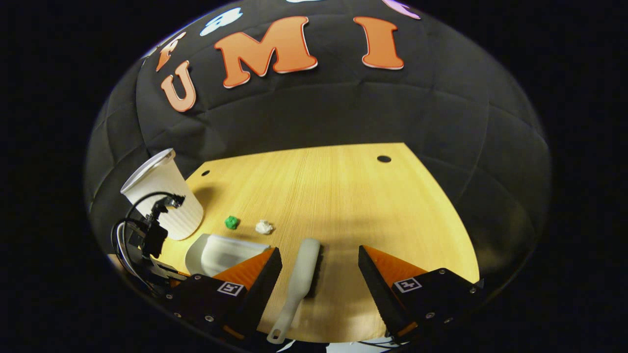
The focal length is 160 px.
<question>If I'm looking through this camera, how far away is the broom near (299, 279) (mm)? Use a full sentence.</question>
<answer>Along the camera's viewing axis, the broom near (299, 279) is 198 millimeters out.</answer>
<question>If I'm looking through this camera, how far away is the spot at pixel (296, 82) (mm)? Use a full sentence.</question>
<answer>Along the camera's viewing axis, the spot at pixel (296, 82) is 427 millimeters out.</answer>
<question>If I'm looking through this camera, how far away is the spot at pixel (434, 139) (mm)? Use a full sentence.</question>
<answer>Along the camera's viewing axis, the spot at pixel (434, 139) is 552 millimeters out.</answer>
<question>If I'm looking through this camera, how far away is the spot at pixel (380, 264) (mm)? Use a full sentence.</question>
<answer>Along the camera's viewing axis, the spot at pixel (380, 264) is 103 millimeters out.</answer>
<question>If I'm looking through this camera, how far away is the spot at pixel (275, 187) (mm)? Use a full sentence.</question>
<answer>Along the camera's viewing axis, the spot at pixel (275, 187) is 465 millimeters out.</answer>
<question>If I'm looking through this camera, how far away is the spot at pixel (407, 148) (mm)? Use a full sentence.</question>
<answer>Along the camera's viewing axis, the spot at pixel (407, 148) is 574 millimeters out.</answer>
